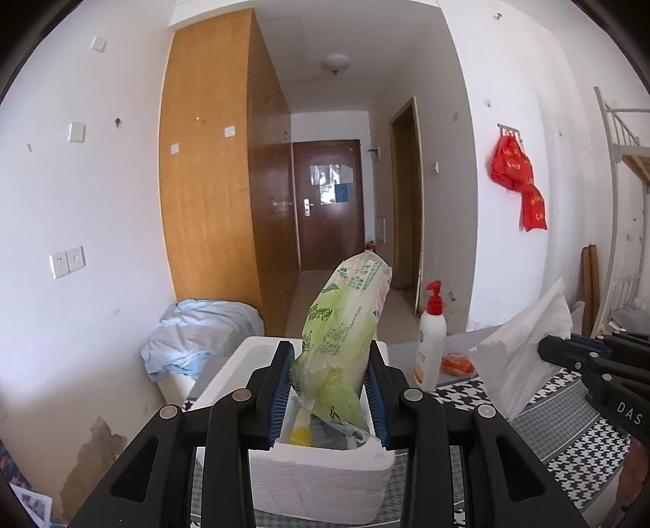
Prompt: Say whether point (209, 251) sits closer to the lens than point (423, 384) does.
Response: No

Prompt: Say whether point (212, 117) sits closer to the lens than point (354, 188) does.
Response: Yes

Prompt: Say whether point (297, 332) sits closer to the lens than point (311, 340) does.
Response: No

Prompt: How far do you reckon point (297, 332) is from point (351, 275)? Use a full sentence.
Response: The actual distance between point (297, 332) and point (351, 275) is close to 2045 millimetres.

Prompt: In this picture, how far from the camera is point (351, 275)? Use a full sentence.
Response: Seen from the camera, point (351, 275) lies at a depth of 122 millimetres.

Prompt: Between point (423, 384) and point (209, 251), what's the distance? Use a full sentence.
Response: From point (423, 384) to point (209, 251) it is 1305 millimetres.

